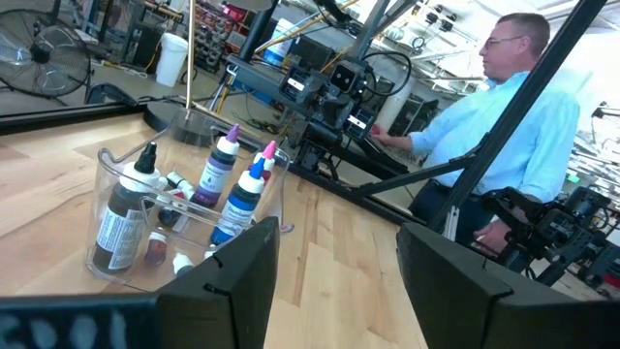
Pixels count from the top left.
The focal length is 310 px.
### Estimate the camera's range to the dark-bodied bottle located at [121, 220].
About 10.1 inches

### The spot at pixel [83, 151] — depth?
About 16.1 inches

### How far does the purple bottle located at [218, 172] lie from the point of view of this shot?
About 17.0 inches

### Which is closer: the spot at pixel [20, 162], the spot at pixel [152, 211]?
The spot at pixel [152, 211]

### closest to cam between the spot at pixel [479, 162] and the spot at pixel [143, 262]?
The spot at pixel [143, 262]

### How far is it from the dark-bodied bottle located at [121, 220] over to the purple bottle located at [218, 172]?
About 7.2 inches

